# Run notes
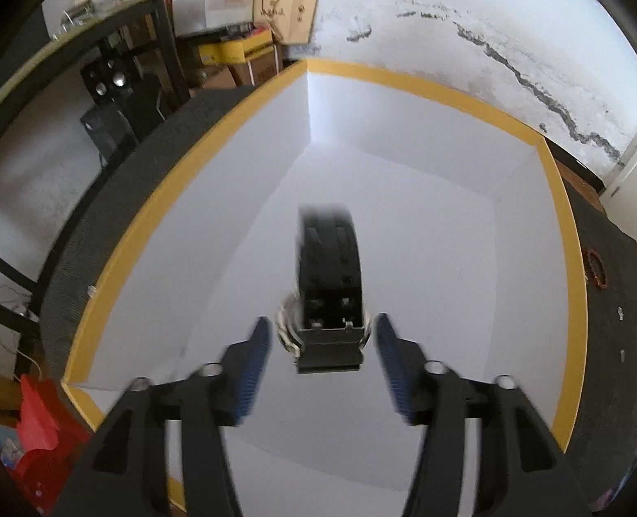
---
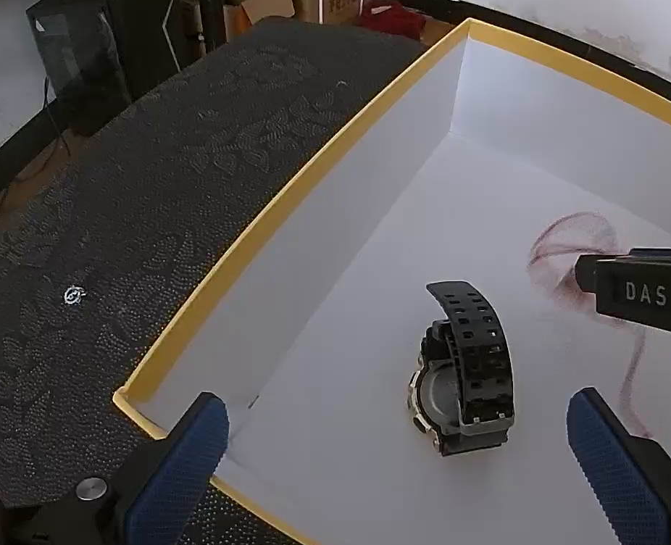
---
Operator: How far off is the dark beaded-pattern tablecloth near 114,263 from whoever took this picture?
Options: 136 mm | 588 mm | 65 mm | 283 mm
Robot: 283 mm
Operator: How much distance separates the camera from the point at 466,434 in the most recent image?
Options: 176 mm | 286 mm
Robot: 176 mm
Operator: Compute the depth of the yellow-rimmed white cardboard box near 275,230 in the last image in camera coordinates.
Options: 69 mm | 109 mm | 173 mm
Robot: 173 mm
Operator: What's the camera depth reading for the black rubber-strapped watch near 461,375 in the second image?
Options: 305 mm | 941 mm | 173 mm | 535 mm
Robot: 173 mm
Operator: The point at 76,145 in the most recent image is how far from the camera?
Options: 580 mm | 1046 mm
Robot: 1046 mm
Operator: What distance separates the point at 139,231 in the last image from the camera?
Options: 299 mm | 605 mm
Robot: 299 mm
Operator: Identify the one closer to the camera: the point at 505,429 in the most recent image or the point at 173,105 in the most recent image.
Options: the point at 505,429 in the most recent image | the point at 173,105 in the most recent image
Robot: the point at 505,429 in the most recent image
